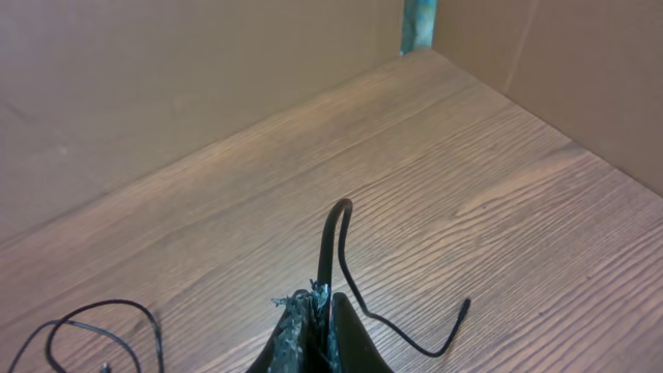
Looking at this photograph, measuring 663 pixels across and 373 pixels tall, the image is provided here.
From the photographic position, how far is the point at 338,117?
2.158 feet

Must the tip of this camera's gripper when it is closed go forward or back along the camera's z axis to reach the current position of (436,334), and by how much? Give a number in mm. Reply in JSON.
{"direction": "forward", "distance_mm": 313}

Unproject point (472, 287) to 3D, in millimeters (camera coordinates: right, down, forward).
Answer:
(187, 134, 434)

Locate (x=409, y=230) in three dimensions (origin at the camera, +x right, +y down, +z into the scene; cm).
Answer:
(11.9, 6.8, 49.5)

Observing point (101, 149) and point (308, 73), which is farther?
point (308, 73)

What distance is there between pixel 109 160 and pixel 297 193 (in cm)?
33.4

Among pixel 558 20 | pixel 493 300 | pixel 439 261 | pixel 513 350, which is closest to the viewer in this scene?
pixel 513 350

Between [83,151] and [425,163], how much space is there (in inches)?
22.28

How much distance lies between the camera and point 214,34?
529mm

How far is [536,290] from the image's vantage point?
42.2 centimetres

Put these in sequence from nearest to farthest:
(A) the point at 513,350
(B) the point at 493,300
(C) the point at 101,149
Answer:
(A) the point at 513,350 → (B) the point at 493,300 → (C) the point at 101,149

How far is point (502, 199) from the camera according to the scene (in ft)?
1.66

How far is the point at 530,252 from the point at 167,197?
58.3 cm

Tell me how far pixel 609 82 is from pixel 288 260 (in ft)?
1.72

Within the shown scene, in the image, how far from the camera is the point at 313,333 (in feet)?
0.23

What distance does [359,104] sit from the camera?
2.206 feet

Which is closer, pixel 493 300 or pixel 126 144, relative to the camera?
pixel 493 300

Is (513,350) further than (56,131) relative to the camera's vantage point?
No

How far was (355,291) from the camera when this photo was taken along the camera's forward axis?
44.9cm

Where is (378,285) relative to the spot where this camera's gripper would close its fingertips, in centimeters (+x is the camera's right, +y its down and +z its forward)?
(6.8, 10.1, 35.9)

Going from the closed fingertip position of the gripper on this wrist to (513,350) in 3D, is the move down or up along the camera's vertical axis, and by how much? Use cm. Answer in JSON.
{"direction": "down", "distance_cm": 15.8}

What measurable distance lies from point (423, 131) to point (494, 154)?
0.414ft

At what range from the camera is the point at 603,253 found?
1.437 ft

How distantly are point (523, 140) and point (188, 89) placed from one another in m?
0.57

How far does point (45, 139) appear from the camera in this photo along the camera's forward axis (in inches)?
19.91

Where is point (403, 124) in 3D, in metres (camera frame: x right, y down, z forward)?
(0.139, -0.111, 0.623)

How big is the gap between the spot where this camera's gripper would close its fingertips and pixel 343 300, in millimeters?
12
